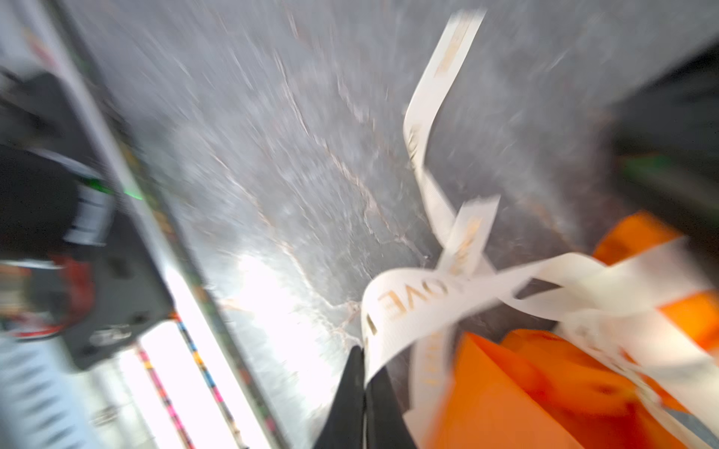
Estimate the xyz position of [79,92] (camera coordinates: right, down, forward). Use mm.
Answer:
(-217, -88, 192)

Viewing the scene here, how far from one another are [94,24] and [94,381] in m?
0.251

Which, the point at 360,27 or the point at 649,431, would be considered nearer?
the point at 649,431

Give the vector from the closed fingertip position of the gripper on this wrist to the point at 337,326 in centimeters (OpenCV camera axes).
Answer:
(-1.8, 2.6, 9.1)

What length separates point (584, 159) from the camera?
212 mm

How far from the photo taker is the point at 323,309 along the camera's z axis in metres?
0.186

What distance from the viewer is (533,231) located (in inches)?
7.96

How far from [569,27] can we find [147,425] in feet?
1.457

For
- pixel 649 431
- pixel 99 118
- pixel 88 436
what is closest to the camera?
pixel 649 431

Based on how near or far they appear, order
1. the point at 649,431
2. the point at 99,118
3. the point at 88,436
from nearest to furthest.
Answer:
the point at 649,431 < the point at 88,436 < the point at 99,118

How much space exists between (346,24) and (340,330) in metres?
0.232

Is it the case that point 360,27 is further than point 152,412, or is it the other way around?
point 360,27

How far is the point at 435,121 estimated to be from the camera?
20.7 centimetres

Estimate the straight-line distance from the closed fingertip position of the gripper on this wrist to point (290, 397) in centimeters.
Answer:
12.1

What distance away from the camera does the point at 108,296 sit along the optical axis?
0.170m

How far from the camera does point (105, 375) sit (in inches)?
6.76

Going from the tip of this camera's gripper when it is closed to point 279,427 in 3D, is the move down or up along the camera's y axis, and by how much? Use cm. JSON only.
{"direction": "down", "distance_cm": 8.8}

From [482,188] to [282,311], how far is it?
0.585ft

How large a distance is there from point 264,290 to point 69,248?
0.399ft

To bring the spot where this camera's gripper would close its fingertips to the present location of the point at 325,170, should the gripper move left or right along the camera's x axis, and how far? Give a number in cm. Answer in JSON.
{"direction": "left", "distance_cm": 2.8}

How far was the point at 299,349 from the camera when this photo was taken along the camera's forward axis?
0.182 meters

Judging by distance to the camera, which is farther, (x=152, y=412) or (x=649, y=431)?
(x=152, y=412)

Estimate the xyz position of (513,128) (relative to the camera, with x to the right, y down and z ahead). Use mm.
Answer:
(125, -69, 211)

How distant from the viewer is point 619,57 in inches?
8.86

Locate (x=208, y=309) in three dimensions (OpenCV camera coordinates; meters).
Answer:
(-0.112, 0.063, 0.182)

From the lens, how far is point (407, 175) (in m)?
0.201
